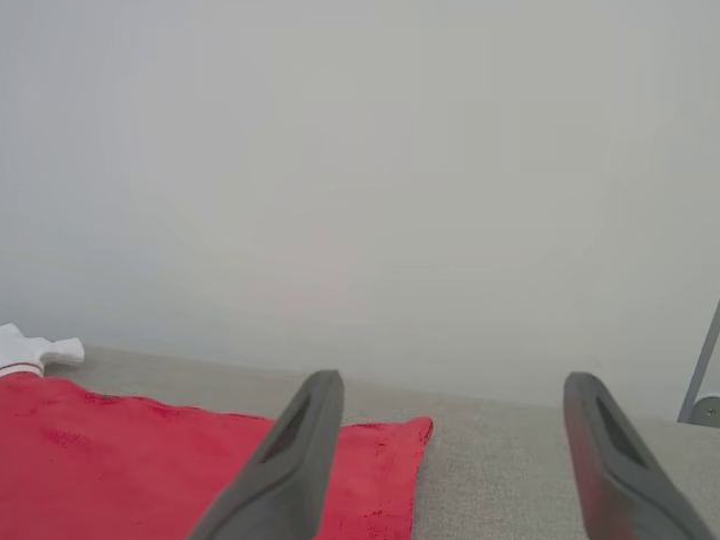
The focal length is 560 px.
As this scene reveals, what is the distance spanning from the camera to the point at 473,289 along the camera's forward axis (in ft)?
1.830

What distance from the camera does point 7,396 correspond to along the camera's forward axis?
40.4cm

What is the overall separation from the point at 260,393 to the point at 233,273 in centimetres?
21.3

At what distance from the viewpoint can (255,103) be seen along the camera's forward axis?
0.531 meters

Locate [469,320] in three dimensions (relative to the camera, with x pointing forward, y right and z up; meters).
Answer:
(0.571, 0.114, -0.053)

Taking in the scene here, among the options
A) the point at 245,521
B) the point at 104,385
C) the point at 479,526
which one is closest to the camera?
the point at 245,521

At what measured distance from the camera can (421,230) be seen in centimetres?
54.6

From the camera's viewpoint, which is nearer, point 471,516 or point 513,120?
point 471,516

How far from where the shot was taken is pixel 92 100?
1.832 feet

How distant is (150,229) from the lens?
1.968 ft

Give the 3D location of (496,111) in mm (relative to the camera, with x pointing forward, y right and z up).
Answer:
(492, 122, 143)

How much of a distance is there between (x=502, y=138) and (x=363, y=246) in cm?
17.1

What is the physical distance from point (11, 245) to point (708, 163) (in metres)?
0.703

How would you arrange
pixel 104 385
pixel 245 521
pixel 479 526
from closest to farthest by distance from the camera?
pixel 245 521
pixel 479 526
pixel 104 385

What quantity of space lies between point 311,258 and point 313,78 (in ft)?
0.567

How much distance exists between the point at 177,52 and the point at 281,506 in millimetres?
522

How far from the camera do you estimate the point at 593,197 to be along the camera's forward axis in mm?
501

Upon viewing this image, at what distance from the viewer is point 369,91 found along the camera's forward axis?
1.664ft

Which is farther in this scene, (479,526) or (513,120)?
(513,120)

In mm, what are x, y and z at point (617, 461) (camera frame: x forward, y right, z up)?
(78, 39, -29)

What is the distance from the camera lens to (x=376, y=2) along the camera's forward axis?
0.478 meters

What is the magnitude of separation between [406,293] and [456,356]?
89 mm
